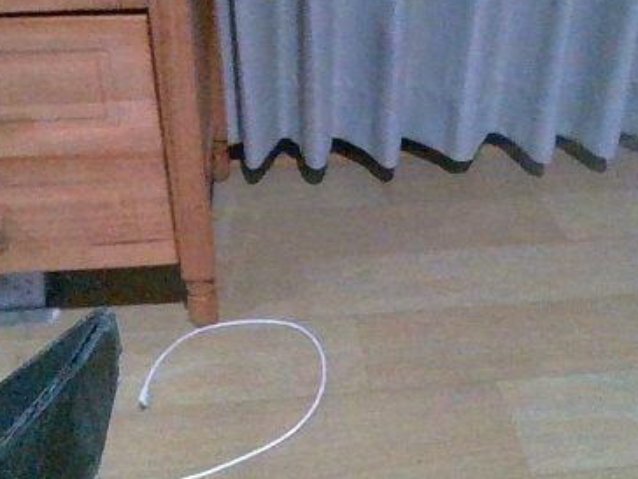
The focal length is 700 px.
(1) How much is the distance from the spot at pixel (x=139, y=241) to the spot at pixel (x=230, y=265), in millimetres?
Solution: roughly 223 mm
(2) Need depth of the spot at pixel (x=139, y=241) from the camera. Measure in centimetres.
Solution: Depth: 79.9 cm.
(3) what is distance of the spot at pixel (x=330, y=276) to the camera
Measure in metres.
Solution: That's 0.987 m.
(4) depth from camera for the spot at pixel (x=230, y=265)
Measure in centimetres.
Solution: Its depth is about 100.6 cm.
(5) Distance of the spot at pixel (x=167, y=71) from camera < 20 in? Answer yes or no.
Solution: no
